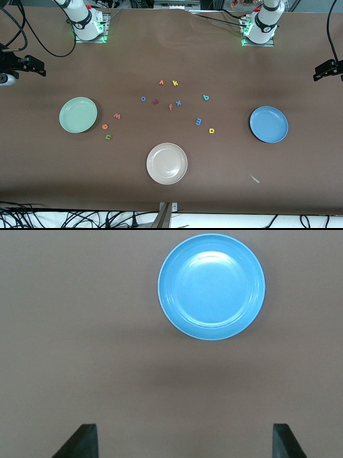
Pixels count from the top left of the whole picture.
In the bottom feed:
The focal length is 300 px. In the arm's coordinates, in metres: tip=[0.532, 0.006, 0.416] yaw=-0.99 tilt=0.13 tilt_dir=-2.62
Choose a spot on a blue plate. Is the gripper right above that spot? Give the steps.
Blue plate: pixel (211, 286)
Going straight down, the gripper lands at: (201, 304)
Error right in the picture ≈ 0.019 m
Error up in the picture ≈ 0.033 m
Picture right, in the arm's axes = (cos(yaw), sin(yaw)) = (cos(-0.99), sin(-0.99)) = (0.549, -0.836)
Picture up, in the arm's axes = (-sin(yaw), cos(yaw)) = (0.836, 0.549)
Move = error right × picture right + error up × picture up = 0.019 × (0.549, -0.836) + 0.033 × (0.836, 0.549) = (0.038, 0.002) m
Target = tip + move = (0.532, 0.006) + (0.038, 0.002) = (0.570, 0.008) m
Distance to move = √(0.038² + 0.002²) = 0.038 m
Lined up (within 0.02 m)? 0.038 ≥ 0.02, so no
